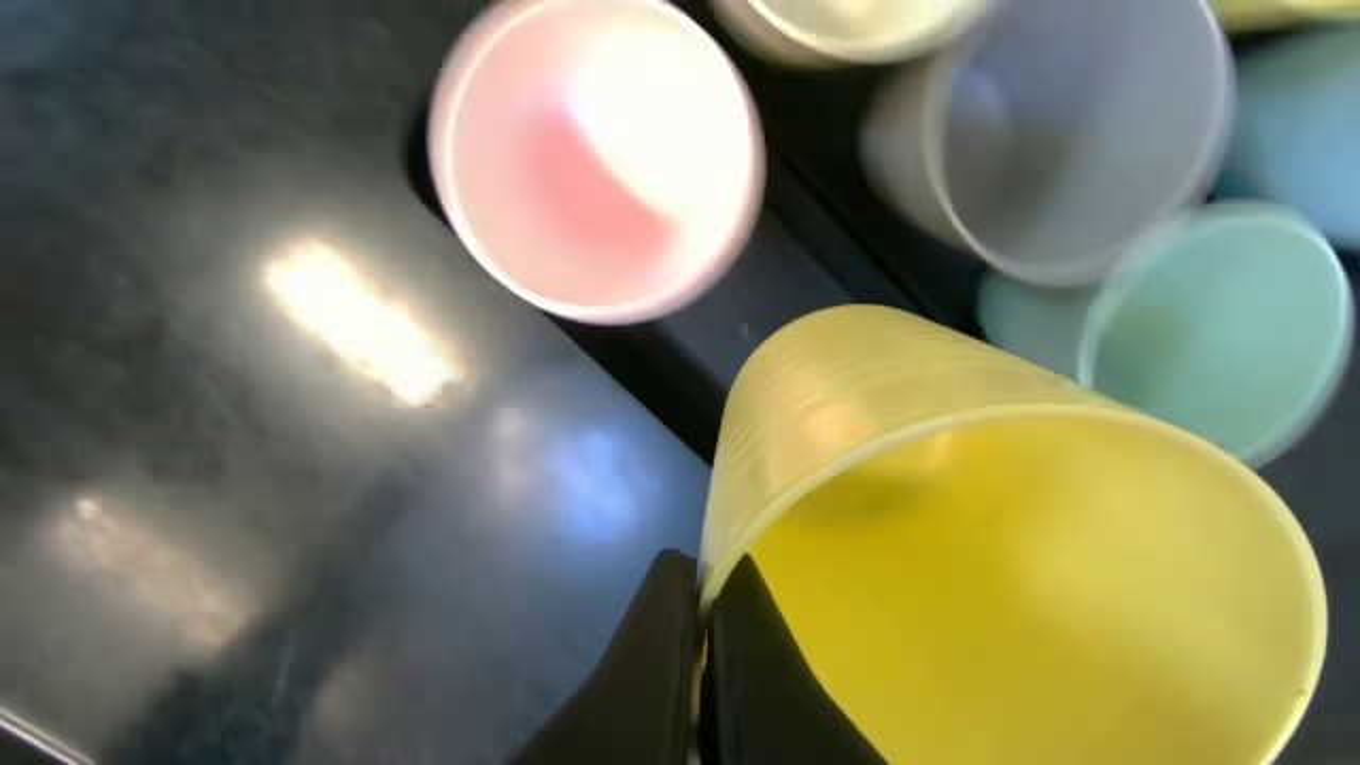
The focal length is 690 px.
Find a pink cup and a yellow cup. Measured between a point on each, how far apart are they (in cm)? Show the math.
Pink cup: pixel (598, 149), depth ≈ 18.4 cm
Yellow cup: pixel (1042, 574), depth ≈ 12.2 cm
Difference in the image plane ≈ 12.9 cm
Depth difference = 18.4 − 12.2 = 6.2 cm
Distance = √(difference in the image plane² + depth difference²) = √(12.9² + 6.2²) = 14.3 cm
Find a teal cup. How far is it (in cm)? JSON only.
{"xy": [1205, 338], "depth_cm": 20.5}
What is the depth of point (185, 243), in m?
0.24
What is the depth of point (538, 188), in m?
0.18
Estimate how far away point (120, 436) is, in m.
0.25
